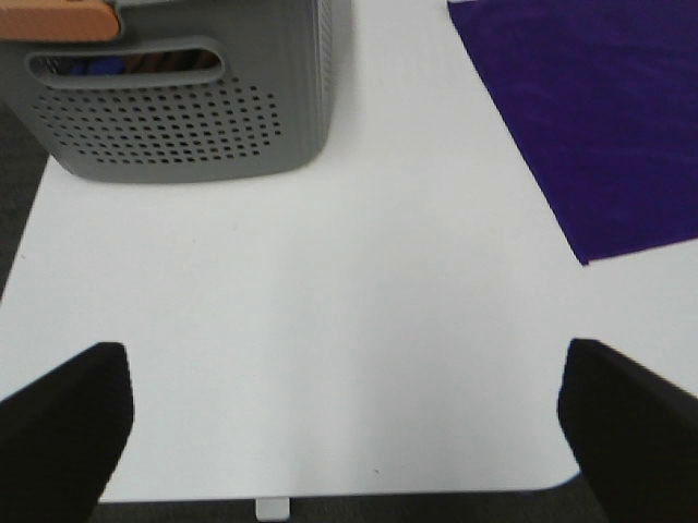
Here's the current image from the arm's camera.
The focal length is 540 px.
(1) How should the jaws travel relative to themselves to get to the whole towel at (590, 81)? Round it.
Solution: 0.22 metres to the right, 0.03 metres up and 0.39 metres forward in the hand's frame.
